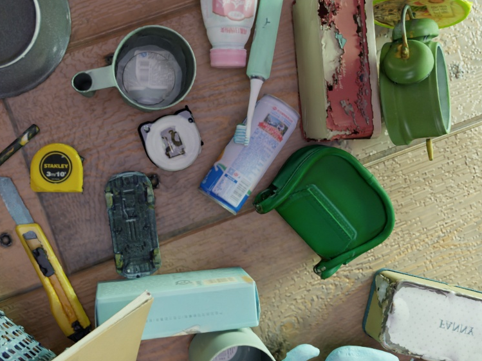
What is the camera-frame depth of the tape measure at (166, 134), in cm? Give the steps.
Edges: (162, 116), (184, 169)
True size parallel to the image plane ≈ 6.5 cm
Size in the image = √((184 - 162)² + (169 - 116)²) = 57 px
Focal length ≈ 590 px
Depth = focal length × true size / size in the image = 590 × 6.5 / 57 = 67.3 cm
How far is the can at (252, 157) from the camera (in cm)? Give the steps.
Edges: (285, 102), (216, 202)
True size parallel to the image plane ≈ 13.7 cm
Size in the image = √((285 - 216)² + (202 - 102)²) = 121 px
Depth = focal length × true size / size in the image = 590 × 13.7 / 121 = 66.8 cm
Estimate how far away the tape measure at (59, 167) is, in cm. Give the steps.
Edges: (29, 167), (83, 167)
True size parallel to the image plane ≈ 5.9 cm
Size in the image = 83 - 29 = 54 px
Depth = focal length × true size / size in the image = 590 × 5.9 / 54 = 64.5 cm
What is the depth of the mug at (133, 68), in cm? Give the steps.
Edges: (72, 78), (195, 78)
True size parallel to the image plane ≈ 13.1 cm
Size in the image = 195 - 72 = 123 px
Depth = focal length × true size / size in the image = 590 × 13.1 / 123 = 62.8 cm
